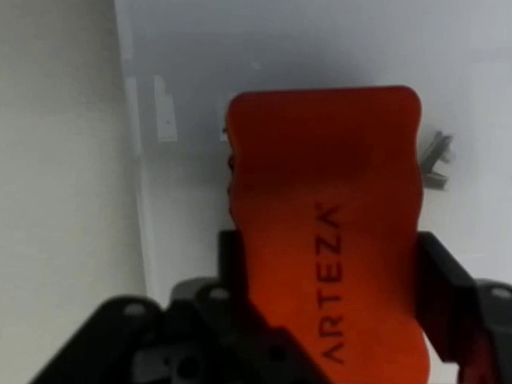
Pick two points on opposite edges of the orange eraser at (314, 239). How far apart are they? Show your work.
Real size ≈ 4.9 cm
Endpoints: (242, 242), (414, 236)
Size in pixels = sqrt((414 - 242)^2 + (242 - 236)^2) = 172 px
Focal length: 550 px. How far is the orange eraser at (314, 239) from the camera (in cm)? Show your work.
Distance from the camera = focal length * real size / size in pixels = 550 * 4.9 / 172 = 15.7 cm
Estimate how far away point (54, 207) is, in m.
0.201
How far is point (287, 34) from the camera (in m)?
0.185
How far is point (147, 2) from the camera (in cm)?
17.9
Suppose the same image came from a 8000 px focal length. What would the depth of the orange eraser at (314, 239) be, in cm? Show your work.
Distance from the camera = focal length * real size / size in pixels = 8000 * 4.9 / 172 = 227.9 cm
